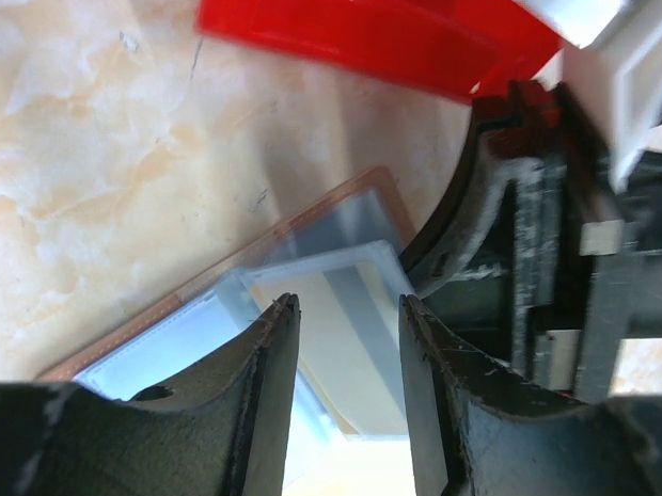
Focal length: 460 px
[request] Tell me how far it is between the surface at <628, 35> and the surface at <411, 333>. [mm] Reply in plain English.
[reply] A string stretched from the surface at <628, 35> to the surface at <411, 333> would measure 82 mm.
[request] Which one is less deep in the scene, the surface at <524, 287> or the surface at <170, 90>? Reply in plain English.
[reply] Of the two, the surface at <524, 287> and the surface at <170, 90>, the one nearest the camera is the surface at <524, 287>.
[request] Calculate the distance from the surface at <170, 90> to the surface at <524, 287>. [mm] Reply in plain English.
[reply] The segment joining the surface at <170, 90> and the surface at <524, 287> has a length of 133 mm.
